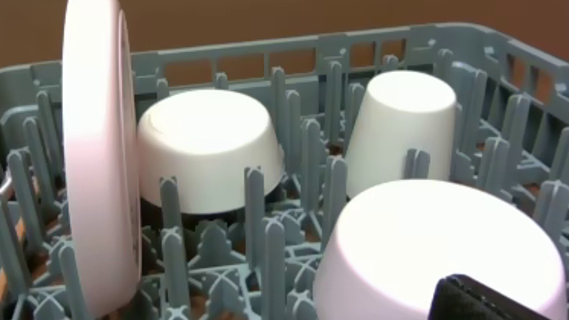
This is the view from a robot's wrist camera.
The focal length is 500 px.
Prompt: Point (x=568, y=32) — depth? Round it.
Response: approximately 0.64 m

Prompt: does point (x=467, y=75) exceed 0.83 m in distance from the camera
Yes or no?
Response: no

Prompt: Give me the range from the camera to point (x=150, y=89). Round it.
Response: approximately 0.47 m

